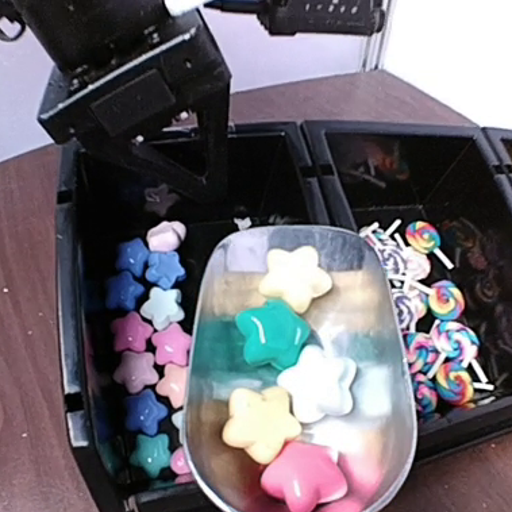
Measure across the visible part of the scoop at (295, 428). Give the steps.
Real size ≈ 5.7 cm
Edges: (184, 428), (416, 428)
Size in the image = 416 - 184 = 232 px
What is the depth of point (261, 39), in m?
0.547
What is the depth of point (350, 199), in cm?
28.5
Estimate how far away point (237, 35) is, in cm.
52.2
